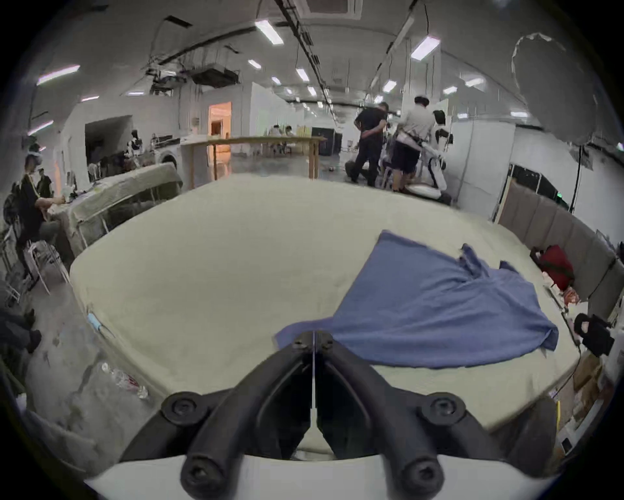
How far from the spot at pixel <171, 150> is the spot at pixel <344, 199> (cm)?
About 244.2cm, straight-line.
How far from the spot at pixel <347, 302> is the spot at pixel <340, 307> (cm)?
About 1.6cm, straight-line.
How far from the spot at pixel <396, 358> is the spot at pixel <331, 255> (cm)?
About 24.1cm, straight-line.
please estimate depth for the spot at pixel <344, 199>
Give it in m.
Close to 0.755m.
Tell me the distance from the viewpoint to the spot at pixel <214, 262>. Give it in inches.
Around 13.2in.
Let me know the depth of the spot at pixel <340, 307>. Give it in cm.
Close to 26.5cm.
